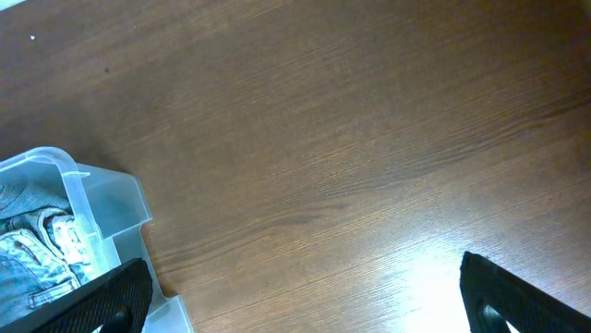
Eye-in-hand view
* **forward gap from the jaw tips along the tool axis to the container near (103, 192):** 185 millimetres
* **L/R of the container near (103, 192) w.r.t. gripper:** left
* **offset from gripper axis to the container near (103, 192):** left by 190 millimetres / down by 77 millimetres
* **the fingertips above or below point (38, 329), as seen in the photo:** above
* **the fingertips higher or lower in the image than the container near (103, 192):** lower
